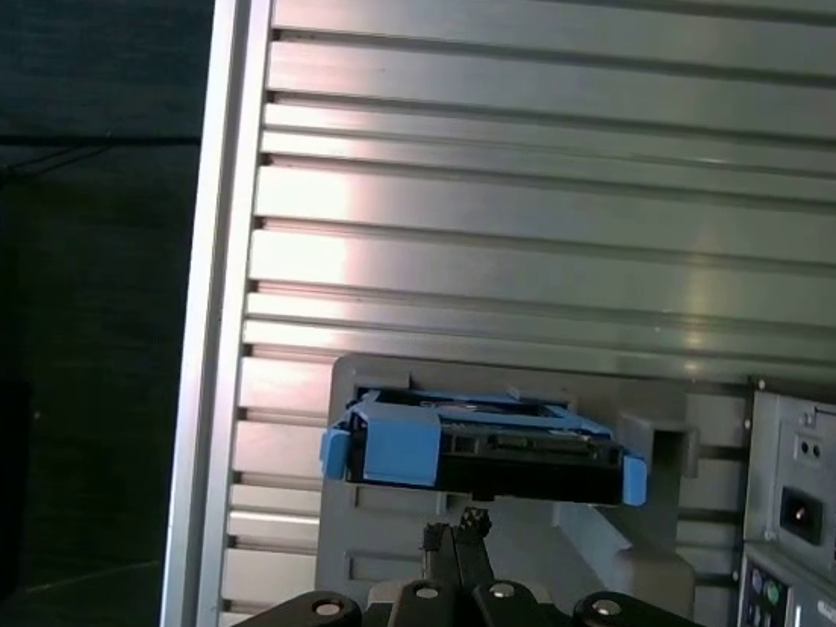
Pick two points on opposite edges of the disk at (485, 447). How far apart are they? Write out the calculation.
Physical span ≈ 11.2 cm
Endpoints: (324, 431), (645, 463)
Span in pixels = √((645 - 324)² + (463 - 431)²) = 323 px
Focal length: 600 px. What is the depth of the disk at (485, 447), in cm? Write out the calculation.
Depth = focal length · physical span / span in pixels = 600 · 11.2 / 323 = 20.8 cm
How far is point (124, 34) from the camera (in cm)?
122.5
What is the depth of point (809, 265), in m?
0.373
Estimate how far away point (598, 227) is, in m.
0.373
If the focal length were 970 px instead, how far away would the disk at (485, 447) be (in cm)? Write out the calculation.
Depth = focal length · physical span / span in pixels = 970 · 11.2 / 323 = 33.6 cm
